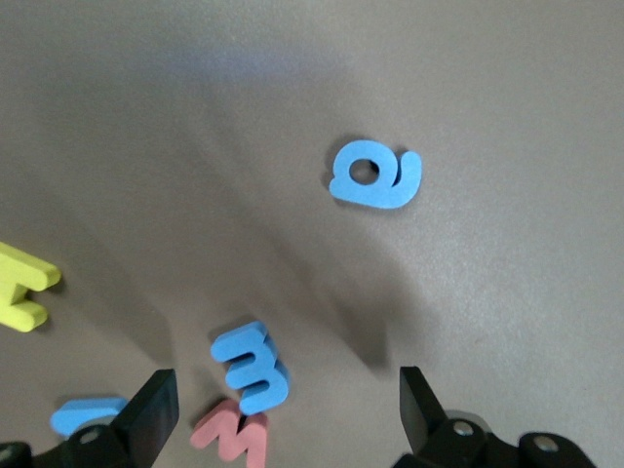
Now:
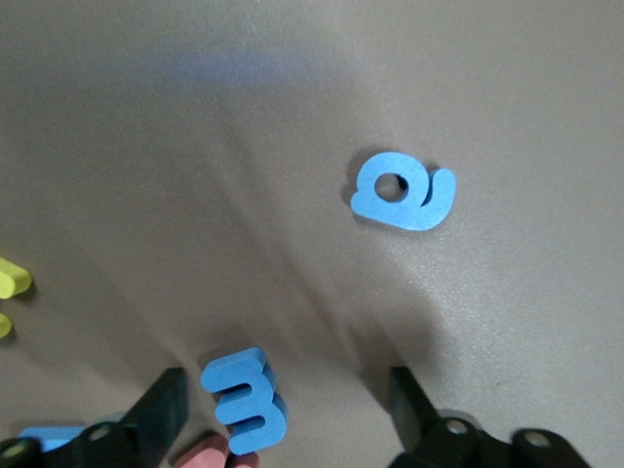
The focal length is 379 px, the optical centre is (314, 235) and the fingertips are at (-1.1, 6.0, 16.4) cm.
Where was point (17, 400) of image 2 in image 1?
[58, 378]
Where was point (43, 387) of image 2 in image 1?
[78, 366]
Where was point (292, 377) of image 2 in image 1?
[291, 345]
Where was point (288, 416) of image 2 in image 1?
[289, 379]
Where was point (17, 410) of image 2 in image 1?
[58, 387]
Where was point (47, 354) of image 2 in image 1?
[78, 337]
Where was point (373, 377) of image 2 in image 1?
[362, 344]
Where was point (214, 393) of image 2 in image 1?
[224, 362]
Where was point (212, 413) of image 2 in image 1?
[223, 381]
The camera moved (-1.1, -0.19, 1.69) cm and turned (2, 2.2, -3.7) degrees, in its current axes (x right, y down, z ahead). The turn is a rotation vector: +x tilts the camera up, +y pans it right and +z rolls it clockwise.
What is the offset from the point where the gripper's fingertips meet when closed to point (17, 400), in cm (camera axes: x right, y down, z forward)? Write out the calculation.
Match in image 1: (58, 378)
Lens distortion: small
Without the rotation = (58, 378) rotated by (-2, -2.2, 3.7) degrees = (23, 379)
Disparity in y = 379 - 400 = -21 px
Pixels from centre = 379 - 235 = 144 px
Depth = (focal length * move down - pixels from centre * move ahead) / disparity = (379 * (-0.19) - 144 * 1.69) / (-21) = (-72.01 - 243.36) / (-21) = -315.37 / (-21) = 15.0 cm
Right of the camera ~ -11.9 cm
Down from the camera ~ 6.6 cm
From the fingertips = (right, down, depth) - fingertips = (-11.9, 6.6, 15.0) - (-1.1, 6.0, 16.4) = (-10.8, 0.6, -1.4) cm
Would closing now pinch that exact spot? no
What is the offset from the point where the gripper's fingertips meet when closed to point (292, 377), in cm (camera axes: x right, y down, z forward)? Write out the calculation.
Match in image 1: (291, 345)
Lens distortion: small
Without the rotation = (291, 345) rotated by (-2, -2.2, 3.7) degrees = (268, 358)
Disparity in x = 268 - 292 = -24 px
Pixels from centre = 268 - 314 = -46 px
Depth = (focal length * move right - pixels from centre * move ahead) / disparity = (379 * (-1.1) - (-46) * 1.69) / (-24) = (-416.9 - (-77.74)) / (-24) = -339.16 / (-24) = 14.1 cm
Right of the camera = (x - centre x) * depth / focal length = (292 - 314) * 14.1 / 379 = -0.8 cm
Down from the camera = (y - centre y) * depth / focal length = (377 - 235) * 14.1 / 379 = 5.3 cm
From the fingertips = (right, down, depth) - fingertips = (-0.8, 5.3, 14.1) - (-1.1, 6.0, 16.4) = (0.3, -0.7, -2.3) cm
Would closing now pinch that exact spot? yes
